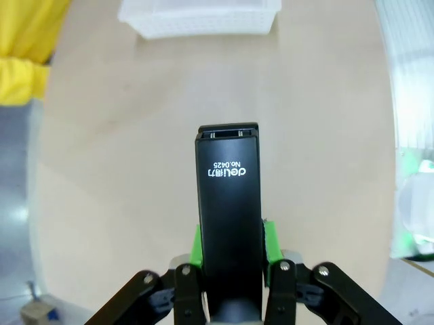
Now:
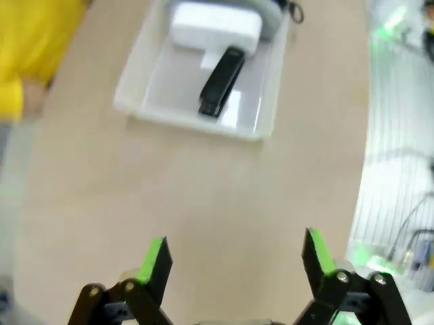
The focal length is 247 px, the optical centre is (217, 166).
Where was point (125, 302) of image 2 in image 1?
on the gripper
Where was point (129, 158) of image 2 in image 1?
[142, 77]
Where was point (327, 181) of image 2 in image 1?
[354, 62]
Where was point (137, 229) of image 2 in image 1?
[161, 147]
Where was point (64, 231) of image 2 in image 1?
[83, 175]
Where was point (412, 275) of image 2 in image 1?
out of view
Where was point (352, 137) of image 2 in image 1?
[366, 22]
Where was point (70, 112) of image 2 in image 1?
[78, 58]
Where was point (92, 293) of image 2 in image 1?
on the gripper
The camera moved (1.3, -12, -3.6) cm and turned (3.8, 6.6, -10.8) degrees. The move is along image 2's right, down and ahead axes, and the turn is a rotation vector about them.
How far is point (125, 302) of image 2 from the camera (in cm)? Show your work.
Same point in image 1: it moves with the camera, so can't triangulate
Depth ≈ 8.5 cm
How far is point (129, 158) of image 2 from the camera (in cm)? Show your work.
Same point in image 1: (142, 77)
Lens distortion: too large to triangulate
Depth ≈ 37.4 cm
